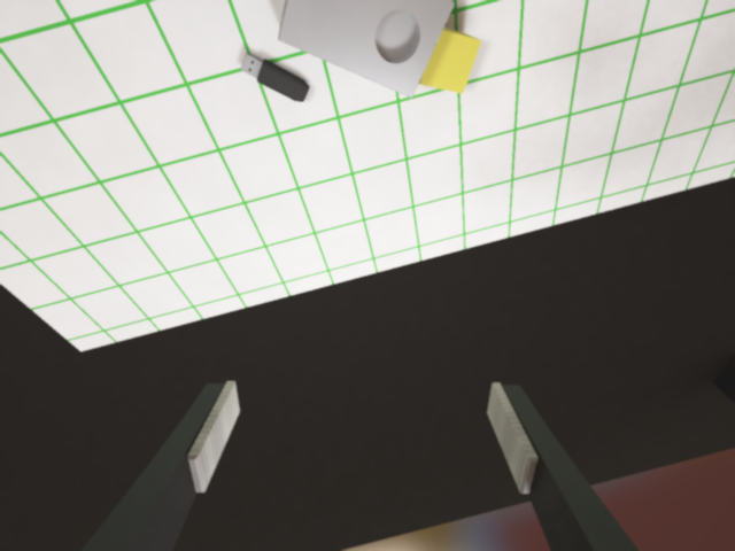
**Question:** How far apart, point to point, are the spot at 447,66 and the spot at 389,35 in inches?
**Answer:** ~2 inches.

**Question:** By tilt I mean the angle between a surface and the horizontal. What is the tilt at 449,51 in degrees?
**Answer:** ~0 deg.

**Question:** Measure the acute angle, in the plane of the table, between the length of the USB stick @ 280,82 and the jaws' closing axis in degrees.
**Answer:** ~29 deg.

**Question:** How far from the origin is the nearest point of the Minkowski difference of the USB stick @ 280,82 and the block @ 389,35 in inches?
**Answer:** ~1 inch.

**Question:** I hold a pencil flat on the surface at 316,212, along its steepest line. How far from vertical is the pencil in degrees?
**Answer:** ~90 deg.

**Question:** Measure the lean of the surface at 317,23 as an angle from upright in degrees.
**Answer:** ~90 deg.

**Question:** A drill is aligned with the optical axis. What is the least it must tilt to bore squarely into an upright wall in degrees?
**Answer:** ~49 deg.

